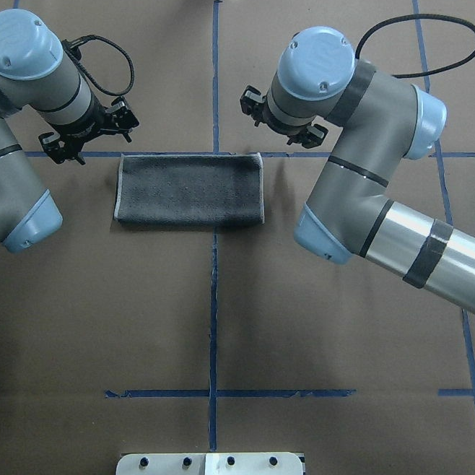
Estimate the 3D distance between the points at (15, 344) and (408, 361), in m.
0.605
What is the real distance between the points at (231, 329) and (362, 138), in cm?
37.8
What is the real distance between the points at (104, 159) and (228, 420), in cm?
47.9
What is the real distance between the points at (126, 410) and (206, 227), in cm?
30.8
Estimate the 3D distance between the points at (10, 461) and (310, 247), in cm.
53.1
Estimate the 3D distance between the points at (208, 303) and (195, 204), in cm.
16.8
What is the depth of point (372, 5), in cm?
102.2
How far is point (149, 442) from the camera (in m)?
0.733
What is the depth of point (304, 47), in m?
0.527
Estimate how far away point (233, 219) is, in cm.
83.9
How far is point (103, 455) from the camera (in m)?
0.724
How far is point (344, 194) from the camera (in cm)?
56.3
